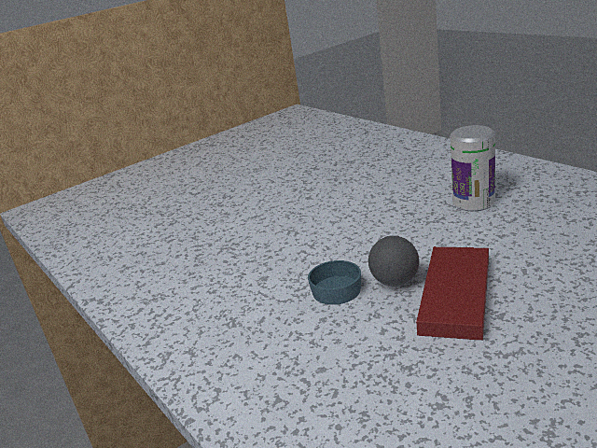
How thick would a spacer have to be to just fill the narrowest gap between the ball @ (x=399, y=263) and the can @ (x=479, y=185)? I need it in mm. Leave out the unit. 186
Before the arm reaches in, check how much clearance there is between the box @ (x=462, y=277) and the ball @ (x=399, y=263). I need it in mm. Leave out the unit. 13
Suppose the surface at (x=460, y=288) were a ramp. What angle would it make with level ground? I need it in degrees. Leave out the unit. 0
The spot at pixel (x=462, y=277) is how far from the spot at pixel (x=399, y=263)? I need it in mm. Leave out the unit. 80
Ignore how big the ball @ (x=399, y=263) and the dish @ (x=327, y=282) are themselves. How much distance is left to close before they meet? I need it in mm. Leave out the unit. 11
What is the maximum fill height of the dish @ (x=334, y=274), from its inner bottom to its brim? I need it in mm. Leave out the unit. 22
